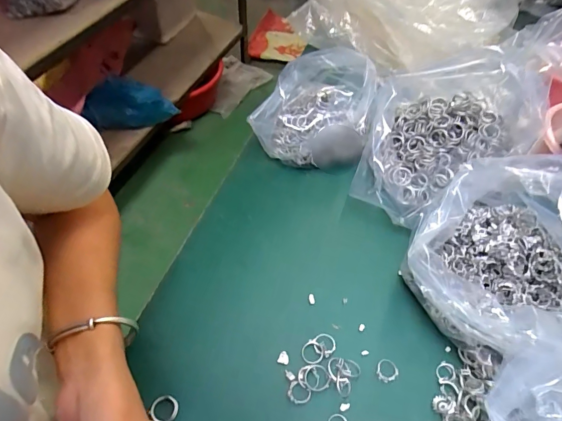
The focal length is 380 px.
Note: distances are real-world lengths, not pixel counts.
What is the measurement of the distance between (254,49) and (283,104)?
1.559 metres

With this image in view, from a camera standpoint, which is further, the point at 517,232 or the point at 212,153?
the point at 212,153

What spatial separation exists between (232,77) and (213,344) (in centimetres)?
150.3

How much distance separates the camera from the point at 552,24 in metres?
0.509

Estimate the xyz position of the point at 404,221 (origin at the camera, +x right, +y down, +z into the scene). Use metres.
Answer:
(0.142, 0.013, 0.437)

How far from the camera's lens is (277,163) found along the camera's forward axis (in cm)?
50.5

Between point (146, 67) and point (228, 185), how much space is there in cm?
124.7

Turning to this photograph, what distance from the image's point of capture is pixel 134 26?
1389 millimetres

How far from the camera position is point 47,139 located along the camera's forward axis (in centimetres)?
26.1

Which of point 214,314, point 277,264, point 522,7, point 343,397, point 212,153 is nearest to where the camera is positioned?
point 343,397

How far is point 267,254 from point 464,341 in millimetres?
220

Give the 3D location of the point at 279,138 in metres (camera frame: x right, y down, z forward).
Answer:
(-0.002, -0.092, 0.496)

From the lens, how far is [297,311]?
39.2 centimetres

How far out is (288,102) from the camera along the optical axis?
1.642ft

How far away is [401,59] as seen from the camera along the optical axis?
0.637m

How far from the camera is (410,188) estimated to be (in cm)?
45.4

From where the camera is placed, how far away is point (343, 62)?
458 mm

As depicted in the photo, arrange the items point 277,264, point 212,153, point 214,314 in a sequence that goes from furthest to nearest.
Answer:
point 212,153
point 277,264
point 214,314

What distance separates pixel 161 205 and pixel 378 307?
104.0 centimetres

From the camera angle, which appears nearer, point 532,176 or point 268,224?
point 532,176

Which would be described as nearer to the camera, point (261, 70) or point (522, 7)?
point (522, 7)

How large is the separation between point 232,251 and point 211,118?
1.237 meters

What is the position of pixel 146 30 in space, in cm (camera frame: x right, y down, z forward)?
(-48.3, -64.8, 143.4)
